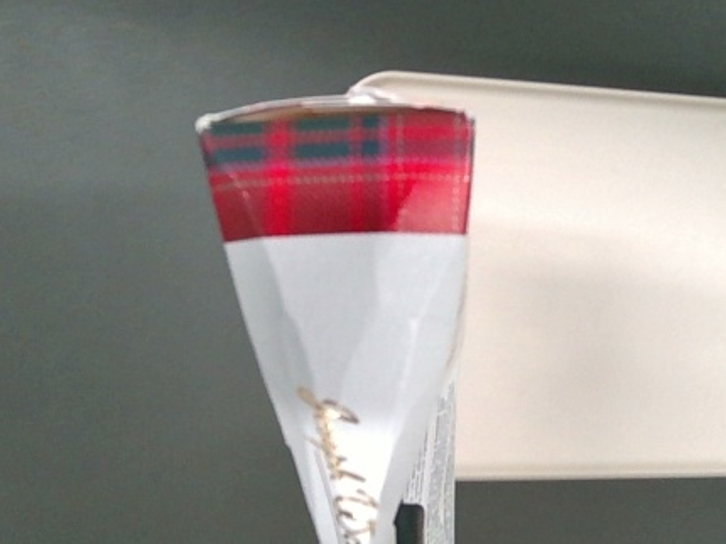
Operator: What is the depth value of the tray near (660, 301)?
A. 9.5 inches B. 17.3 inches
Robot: B
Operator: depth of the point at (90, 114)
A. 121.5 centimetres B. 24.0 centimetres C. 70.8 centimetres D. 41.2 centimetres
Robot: D
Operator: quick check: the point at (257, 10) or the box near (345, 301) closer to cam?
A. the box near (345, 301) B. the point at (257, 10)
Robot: A
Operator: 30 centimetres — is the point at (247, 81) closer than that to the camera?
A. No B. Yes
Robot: A
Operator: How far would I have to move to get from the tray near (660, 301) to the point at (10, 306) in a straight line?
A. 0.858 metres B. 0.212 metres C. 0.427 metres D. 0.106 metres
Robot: C
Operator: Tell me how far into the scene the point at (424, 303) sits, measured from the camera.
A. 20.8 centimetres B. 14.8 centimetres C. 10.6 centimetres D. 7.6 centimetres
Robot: C
